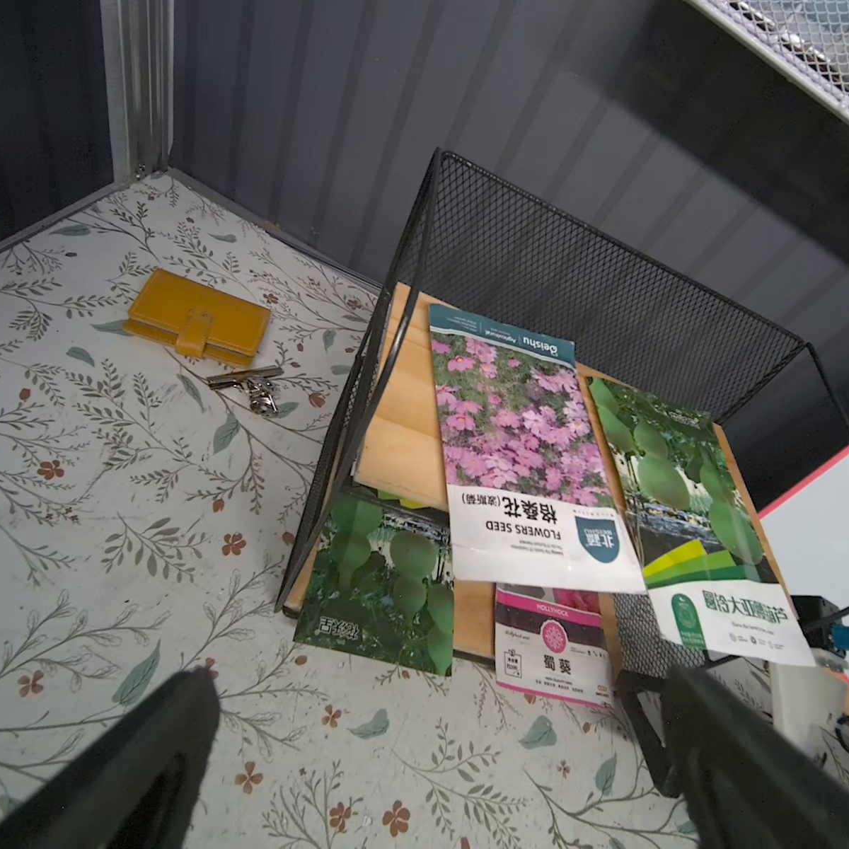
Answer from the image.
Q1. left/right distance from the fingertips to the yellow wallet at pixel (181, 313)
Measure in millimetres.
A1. I'd say 220 millimetres left.

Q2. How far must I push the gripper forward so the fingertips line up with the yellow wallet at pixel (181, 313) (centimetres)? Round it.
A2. 35 centimetres forward.

